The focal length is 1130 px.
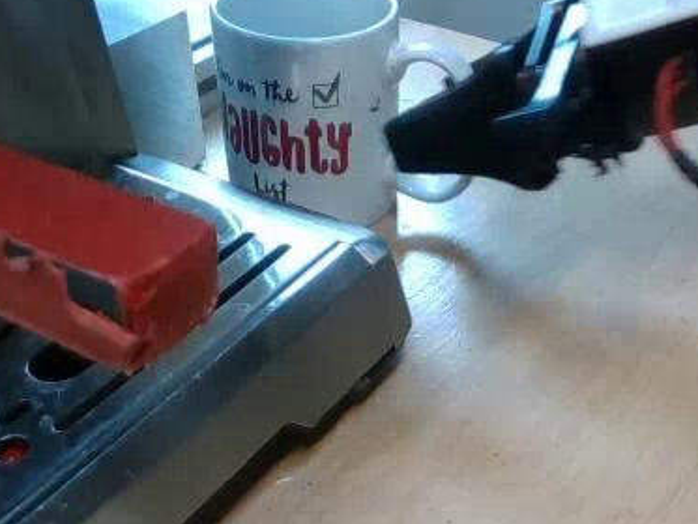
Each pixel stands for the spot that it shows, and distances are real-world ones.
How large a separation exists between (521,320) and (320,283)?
4.37 inches

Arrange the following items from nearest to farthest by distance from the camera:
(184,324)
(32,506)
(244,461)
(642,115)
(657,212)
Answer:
(184,324), (32,506), (244,461), (642,115), (657,212)

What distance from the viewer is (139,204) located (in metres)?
0.17

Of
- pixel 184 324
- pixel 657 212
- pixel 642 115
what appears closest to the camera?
pixel 184 324

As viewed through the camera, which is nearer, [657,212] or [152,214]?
[152,214]

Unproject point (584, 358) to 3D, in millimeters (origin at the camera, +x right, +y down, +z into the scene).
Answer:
(95, 38, 449)

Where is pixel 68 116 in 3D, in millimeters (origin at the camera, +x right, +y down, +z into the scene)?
(-104, -54, 444)

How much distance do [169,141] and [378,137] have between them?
109 mm

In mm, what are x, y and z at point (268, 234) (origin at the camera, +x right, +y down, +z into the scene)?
(-29, -10, 422)

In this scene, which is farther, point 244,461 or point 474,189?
point 474,189

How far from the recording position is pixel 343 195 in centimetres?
51.9

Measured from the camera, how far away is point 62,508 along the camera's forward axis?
31.3cm

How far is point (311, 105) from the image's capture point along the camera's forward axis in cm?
49.2

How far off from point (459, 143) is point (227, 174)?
15.9 centimetres

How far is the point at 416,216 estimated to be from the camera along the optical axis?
0.55 m

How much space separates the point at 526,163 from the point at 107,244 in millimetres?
276

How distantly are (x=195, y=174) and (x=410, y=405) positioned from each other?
0.417 ft

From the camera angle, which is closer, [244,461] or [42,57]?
[244,461]

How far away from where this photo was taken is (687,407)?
42.2 cm

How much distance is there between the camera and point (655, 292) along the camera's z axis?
48.7cm

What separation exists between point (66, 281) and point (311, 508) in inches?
9.41

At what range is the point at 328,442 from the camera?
1.347 feet

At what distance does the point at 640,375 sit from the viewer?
439 mm
